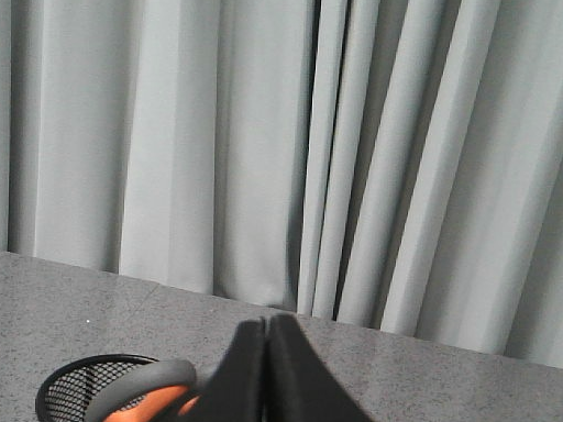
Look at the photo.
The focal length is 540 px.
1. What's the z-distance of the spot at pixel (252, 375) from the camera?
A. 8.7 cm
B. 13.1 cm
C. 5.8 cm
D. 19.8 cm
A.
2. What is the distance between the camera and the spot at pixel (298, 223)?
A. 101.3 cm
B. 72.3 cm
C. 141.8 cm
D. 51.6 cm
B.
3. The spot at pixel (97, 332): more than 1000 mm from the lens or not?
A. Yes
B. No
B.
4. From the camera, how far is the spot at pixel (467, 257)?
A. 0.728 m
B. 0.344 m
A.
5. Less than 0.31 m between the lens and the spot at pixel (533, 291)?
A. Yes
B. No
B.
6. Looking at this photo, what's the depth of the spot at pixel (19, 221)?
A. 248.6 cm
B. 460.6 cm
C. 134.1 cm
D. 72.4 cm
D.
